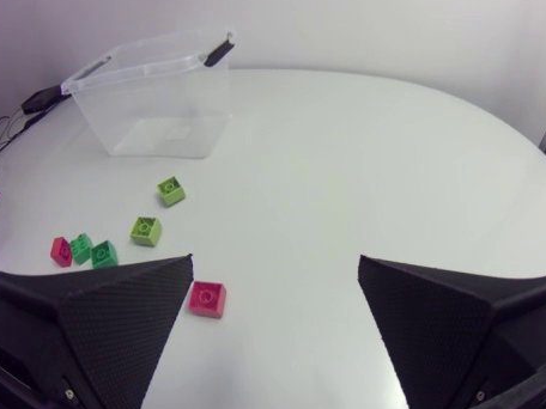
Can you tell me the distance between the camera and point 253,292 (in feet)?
0.915

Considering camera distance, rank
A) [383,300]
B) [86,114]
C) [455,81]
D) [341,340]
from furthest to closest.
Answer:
[455,81], [86,114], [341,340], [383,300]

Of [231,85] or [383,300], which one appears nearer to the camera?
[383,300]

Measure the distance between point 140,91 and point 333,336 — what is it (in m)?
0.391

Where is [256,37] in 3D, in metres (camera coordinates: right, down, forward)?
(-0.045, -0.441, 0.624)

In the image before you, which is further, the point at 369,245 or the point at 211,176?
the point at 211,176

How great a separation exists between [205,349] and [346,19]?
71.2 cm

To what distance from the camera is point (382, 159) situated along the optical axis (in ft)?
1.317

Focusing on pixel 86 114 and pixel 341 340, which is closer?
pixel 341 340

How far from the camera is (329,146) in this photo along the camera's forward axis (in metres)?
0.431

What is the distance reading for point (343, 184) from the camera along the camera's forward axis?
1.221ft

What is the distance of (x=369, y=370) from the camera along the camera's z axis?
0.213m

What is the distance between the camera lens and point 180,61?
282 mm

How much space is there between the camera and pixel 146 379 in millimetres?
65

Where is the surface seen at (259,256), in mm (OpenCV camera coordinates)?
(-16, 60, 308)

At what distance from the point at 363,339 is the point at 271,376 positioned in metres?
0.096

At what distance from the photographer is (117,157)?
18.27 inches

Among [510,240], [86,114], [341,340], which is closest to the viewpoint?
[341,340]

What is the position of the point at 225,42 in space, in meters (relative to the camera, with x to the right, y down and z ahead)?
(-0.074, -0.248, 0.360)

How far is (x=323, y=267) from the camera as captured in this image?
0.959 ft

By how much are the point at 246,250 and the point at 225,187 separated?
11.2 centimetres

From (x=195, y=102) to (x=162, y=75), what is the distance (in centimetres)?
6.3

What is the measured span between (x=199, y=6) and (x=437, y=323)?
80.1 centimetres
